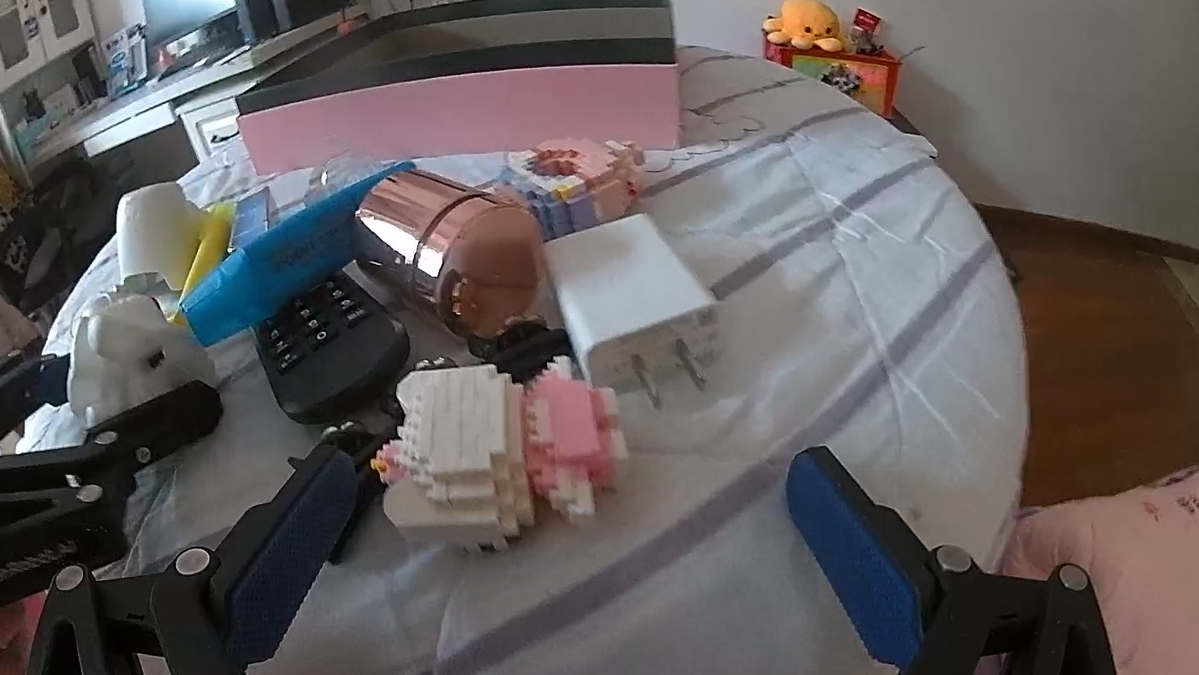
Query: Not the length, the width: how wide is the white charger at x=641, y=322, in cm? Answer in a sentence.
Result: The real-world width of the white charger at x=641, y=322 is close to 3.9 centimeters.
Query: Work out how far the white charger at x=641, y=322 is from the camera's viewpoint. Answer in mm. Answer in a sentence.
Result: The z-distance from the camera to the white charger at x=641, y=322 is 132 millimeters.
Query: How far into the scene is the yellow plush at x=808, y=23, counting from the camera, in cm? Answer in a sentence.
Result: The distance from the camera to the yellow plush at x=808, y=23 is 96.2 centimeters.
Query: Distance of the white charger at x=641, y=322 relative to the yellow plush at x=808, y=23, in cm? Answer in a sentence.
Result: The real-world distance between the yellow plush at x=808, y=23 and the white charger at x=641, y=322 is approximately 117.9 centimeters.
